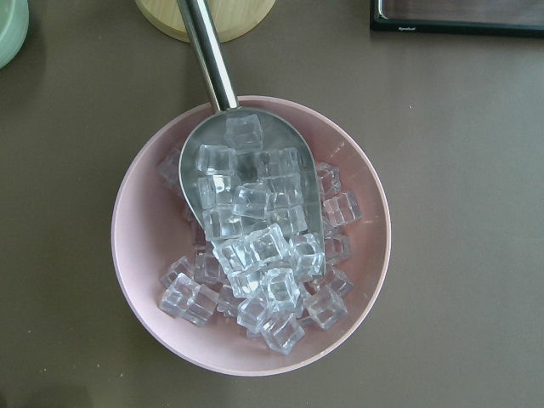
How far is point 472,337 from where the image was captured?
37.1cm

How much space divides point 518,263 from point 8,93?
51.9 cm

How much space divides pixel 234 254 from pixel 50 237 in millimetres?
204

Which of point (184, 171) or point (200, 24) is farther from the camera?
point (184, 171)

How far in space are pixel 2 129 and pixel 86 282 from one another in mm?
169

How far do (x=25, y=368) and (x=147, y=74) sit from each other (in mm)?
304

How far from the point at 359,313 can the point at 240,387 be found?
0.525 feet

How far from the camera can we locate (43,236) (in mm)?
376

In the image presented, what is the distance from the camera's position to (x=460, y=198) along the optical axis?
0.376 metres

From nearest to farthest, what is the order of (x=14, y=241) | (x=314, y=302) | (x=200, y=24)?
(x=200, y=24)
(x=314, y=302)
(x=14, y=241)

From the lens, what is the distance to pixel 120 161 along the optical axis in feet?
1.242

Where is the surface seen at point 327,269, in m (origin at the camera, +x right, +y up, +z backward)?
(0.044, -0.054, -0.320)

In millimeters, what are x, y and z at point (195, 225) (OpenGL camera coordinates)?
(-69, -21, -352)

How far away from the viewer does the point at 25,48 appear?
1.253ft

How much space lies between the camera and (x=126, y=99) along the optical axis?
380 mm

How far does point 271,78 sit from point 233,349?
248 millimetres

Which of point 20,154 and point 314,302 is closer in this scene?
point 314,302

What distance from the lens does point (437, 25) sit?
1.215 feet

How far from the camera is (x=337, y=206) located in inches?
12.73

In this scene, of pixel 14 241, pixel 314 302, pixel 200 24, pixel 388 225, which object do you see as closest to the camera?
pixel 200 24

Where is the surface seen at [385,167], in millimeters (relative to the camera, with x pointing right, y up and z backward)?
(108, 33, -377)

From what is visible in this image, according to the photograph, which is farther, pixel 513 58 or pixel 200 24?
pixel 513 58

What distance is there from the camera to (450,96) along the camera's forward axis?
379 mm
